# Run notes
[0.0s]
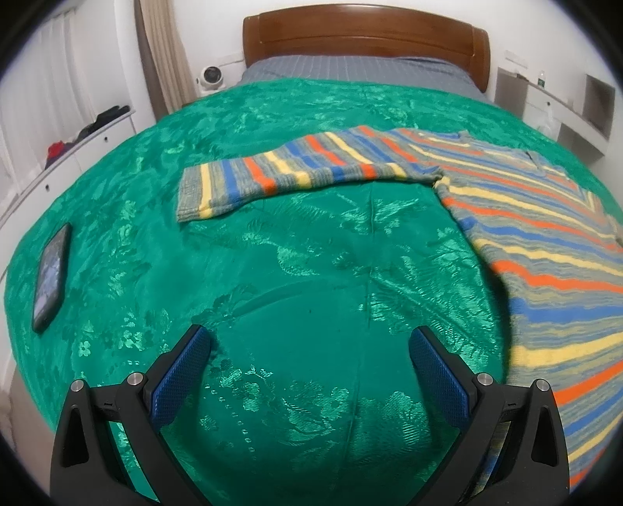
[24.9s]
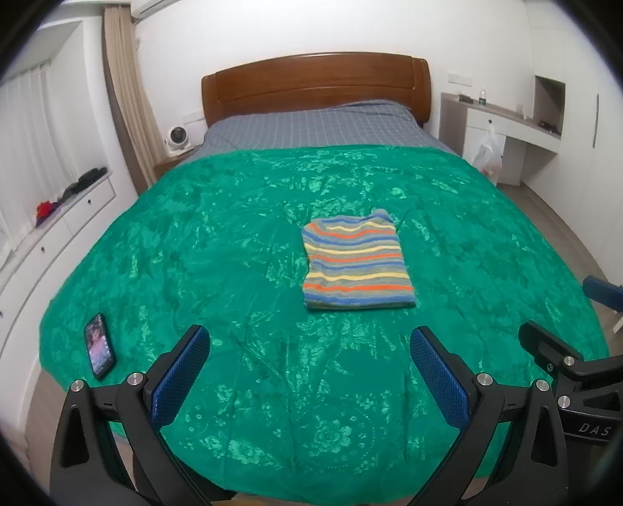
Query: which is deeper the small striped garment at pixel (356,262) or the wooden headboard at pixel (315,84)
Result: wooden headboard
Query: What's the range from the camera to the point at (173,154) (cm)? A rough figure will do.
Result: 177
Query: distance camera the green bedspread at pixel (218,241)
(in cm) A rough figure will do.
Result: 55
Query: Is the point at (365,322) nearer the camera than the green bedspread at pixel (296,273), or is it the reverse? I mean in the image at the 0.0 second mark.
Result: point at (365,322)
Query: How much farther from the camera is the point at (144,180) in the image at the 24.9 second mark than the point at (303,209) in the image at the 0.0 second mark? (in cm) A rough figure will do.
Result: 164
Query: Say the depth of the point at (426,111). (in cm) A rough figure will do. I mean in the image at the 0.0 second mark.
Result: 41
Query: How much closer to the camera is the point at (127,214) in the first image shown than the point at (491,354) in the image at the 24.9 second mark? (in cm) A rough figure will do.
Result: 8
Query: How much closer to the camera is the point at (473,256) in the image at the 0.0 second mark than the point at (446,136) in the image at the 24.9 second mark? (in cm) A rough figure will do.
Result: 143
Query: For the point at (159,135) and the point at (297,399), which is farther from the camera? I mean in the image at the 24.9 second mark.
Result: point at (159,135)
